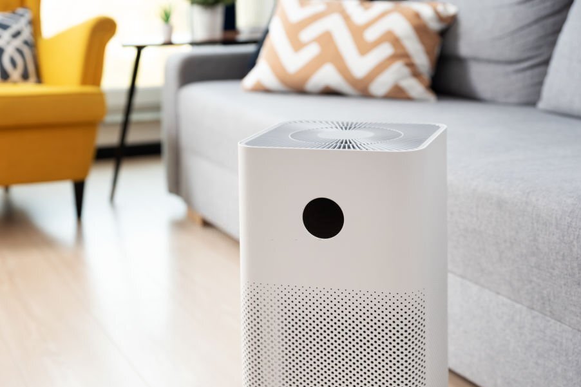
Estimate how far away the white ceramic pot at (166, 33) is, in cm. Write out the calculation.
Edge pixels: (167, 22), (168, 43)
Real size ~ 7.4 cm
Size in pixels = sqrt((168 - 167)**2 + (43 - 22)**2) = 21 px
Focal length ~ 840 px
Distance = focal length * real size / size in pixels = 840 * 7.4 / 21 = 296.0 cm
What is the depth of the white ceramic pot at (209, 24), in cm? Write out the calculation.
Edge pixels: (202, 5), (202, 41)
Real size ~ 13.0 cm
Size in pixels = 41 - 5 = 36 px
Distance = focal length * real size / size in pixels = 840 * 13.0 / 36 = 303.3 cm
